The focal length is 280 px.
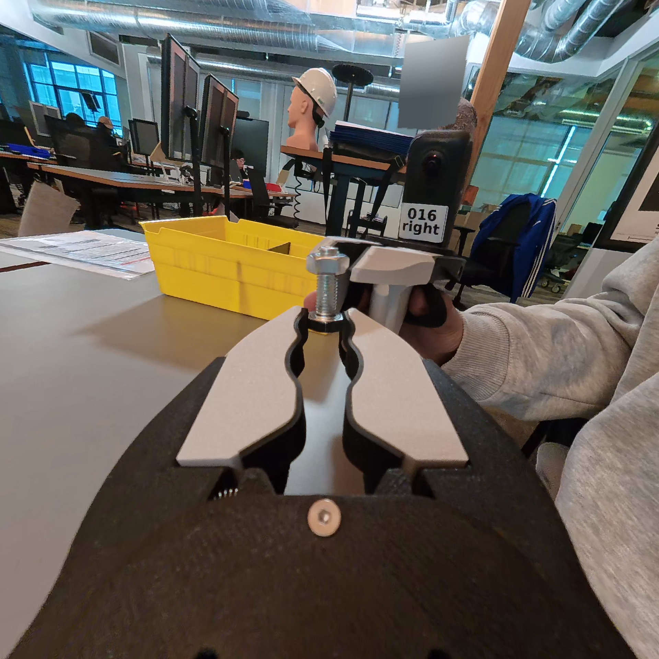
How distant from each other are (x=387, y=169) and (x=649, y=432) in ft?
5.20

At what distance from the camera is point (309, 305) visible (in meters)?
0.21

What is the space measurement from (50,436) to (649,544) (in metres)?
0.38

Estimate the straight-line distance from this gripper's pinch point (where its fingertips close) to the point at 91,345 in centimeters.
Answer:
28.8

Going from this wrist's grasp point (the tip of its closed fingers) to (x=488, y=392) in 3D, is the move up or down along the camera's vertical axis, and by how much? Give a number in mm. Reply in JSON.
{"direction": "down", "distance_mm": 72}

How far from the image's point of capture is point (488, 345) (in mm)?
269

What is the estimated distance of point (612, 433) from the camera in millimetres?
209

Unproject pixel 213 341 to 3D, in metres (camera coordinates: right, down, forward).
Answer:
(-0.140, 0.015, 0.332)

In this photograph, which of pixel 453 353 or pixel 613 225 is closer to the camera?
pixel 453 353

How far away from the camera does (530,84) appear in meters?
3.82

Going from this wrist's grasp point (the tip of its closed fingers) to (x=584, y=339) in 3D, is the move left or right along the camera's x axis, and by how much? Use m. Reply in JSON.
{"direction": "right", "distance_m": 0.252}

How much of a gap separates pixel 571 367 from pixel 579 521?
0.488 feet

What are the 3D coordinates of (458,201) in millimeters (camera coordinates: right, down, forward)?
(101, -101, 218)

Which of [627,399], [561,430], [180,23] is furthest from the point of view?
[180,23]

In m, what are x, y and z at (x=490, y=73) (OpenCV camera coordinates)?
(1.207, -1.913, 2.070)

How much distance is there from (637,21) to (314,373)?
4.61 m

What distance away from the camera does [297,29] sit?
3.83 m

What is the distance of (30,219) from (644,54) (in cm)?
526.0

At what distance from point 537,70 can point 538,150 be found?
7.693ft

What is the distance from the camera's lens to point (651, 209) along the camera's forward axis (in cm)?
61.3

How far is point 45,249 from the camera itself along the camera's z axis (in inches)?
20.00

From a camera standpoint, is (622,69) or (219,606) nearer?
(219,606)

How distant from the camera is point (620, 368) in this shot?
269 mm

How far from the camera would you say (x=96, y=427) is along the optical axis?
20.5 cm

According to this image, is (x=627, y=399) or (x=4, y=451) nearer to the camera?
(x=4, y=451)

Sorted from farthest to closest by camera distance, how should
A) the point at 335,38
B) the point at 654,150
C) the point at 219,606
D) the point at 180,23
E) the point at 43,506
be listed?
the point at 180,23 → the point at 335,38 → the point at 654,150 → the point at 43,506 → the point at 219,606

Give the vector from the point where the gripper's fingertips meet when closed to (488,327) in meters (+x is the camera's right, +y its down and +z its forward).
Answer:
(0.158, 0.007, 0.127)
